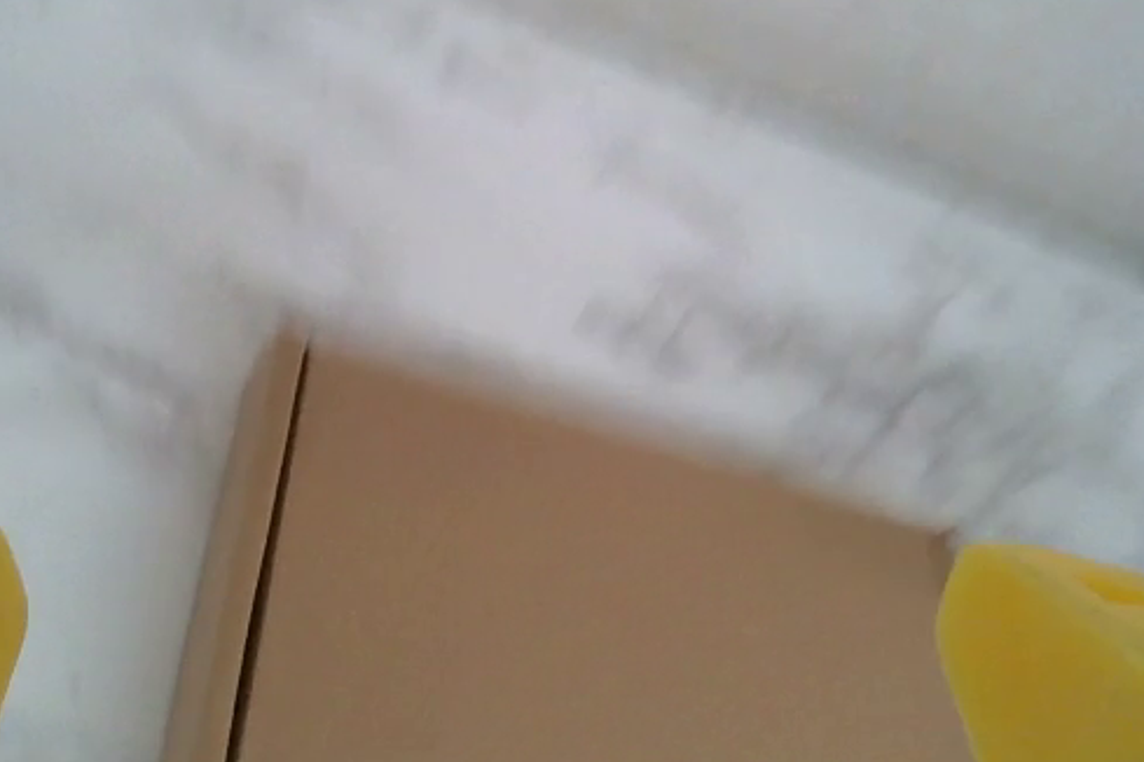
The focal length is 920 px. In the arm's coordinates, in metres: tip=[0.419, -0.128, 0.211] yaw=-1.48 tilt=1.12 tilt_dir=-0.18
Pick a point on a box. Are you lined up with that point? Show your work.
Box: at (595, 655)
Spot straight below the gripper: (130, 736)
Error right in the picture ≈ 0.122 m
Error up in the picture ≈ 0.026 m
Picture right, in the arm's axes = (cos(yaw), sin(yaw)) = (cos(-1.48), sin(-1.48)) = (0.091, -0.996)
Picture up, in the arm's axes = (-sin(yaw), cos(yaw)) = (0.996, 0.091)
Move = error right × picture right + error up × picture up = 0.122 × (0.091, -0.996) + 0.026 × (0.996, 0.091) = (0.037, -0.119) m
New position = tip + move = (0.419, -0.128) + (0.037, -0.119) = (0.456, -0.247) m
Length of the move = √(0.037² + (-0.119)²) = 0.125 m
Lined up (within 0.02 m)? 0.125 ≥ 0.02, so no
